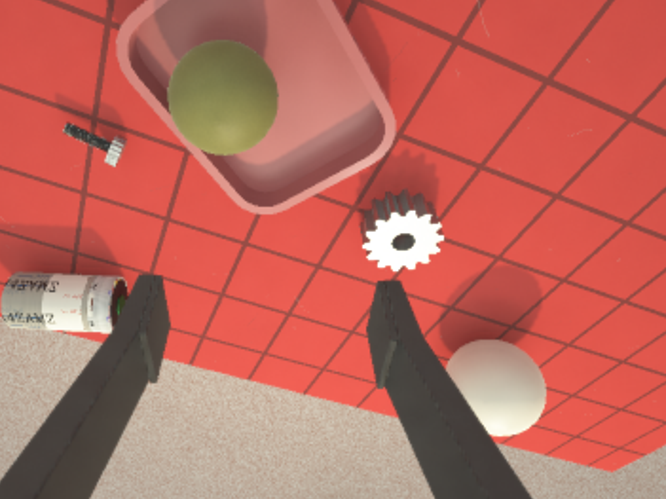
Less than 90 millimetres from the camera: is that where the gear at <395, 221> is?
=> nope
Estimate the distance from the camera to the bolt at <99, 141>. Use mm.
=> approx. 199 millimetres
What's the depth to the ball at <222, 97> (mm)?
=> approx. 156 millimetres
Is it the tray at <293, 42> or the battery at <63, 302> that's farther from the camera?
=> the battery
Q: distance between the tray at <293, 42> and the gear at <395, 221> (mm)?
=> approx. 94 millimetres
